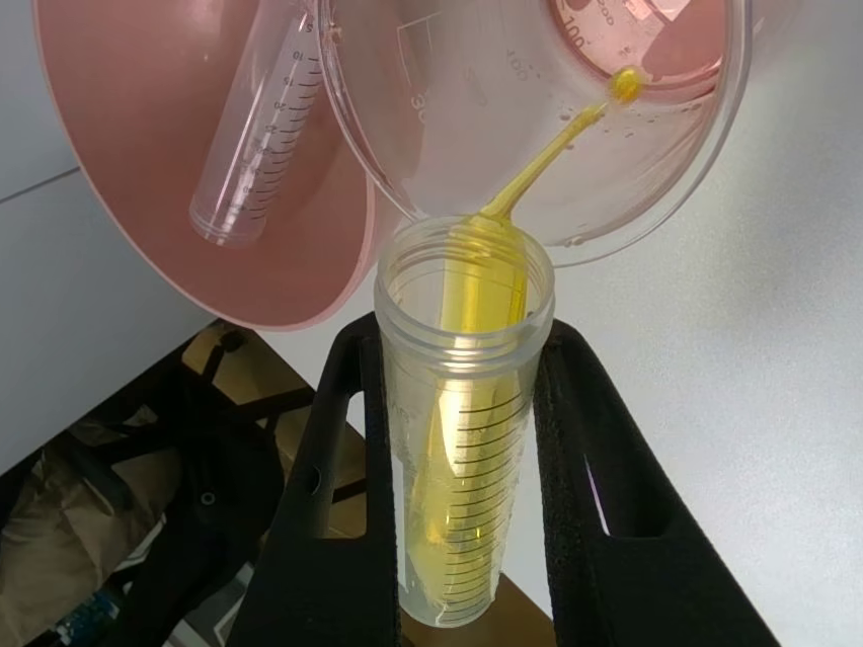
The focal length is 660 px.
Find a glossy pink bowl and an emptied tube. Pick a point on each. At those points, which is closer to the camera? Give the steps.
Glossy pink bowl: pixel (167, 204), depth ≈ 27.8 cm
Emptied tube: pixel (258, 133), depth ≈ 24.1 cm
Comparison: 24.1 < 27.8
Answer: emptied tube
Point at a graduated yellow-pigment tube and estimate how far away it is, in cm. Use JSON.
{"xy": [466, 425], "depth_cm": 11.7}
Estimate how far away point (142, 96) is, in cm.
26.6
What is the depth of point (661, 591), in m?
0.07
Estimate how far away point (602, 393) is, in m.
0.10
